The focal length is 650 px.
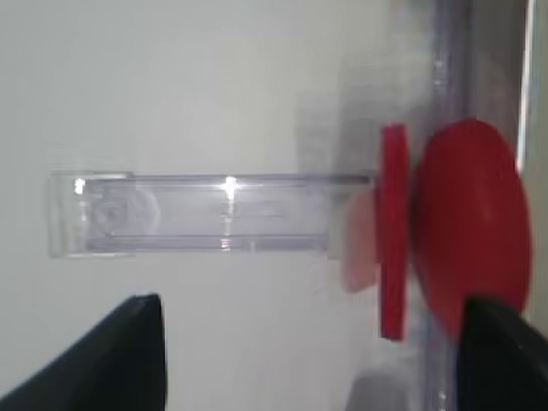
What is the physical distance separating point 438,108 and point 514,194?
3.03 inches

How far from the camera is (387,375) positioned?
0.305 m

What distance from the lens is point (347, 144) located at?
0.282 m

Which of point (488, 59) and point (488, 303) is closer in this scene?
point (488, 303)

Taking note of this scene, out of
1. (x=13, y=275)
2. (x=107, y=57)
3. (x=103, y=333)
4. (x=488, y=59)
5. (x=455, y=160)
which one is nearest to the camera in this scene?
(x=103, y=333)

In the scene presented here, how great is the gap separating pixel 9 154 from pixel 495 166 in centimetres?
21.4

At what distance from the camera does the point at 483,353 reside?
0.340 feet

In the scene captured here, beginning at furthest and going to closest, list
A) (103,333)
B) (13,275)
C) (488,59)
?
(13,275) > (488,59) > (103,333)

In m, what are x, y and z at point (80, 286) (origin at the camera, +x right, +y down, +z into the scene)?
(-0.090, 0.038, 0.314)

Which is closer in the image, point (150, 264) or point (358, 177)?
point (358, 177)

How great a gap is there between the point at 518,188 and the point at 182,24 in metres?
0.157

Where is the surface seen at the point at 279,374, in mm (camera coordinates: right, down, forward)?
(3, 79, 311)

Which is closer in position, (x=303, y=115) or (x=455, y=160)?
(x=455, y=160)

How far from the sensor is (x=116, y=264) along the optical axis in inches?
12.17

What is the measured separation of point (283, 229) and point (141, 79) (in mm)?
91

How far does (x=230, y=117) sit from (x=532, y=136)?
0.130 m

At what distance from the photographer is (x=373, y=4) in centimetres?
26.7

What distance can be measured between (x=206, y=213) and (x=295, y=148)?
5.1cm

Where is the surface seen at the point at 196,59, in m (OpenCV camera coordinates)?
(-0.034, -0.064, 0.282)

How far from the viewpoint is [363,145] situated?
0.921 ft

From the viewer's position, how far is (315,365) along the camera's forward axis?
1.009ft

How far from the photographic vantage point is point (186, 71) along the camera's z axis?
0.932 feet

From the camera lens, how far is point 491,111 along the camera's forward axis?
26.9cm
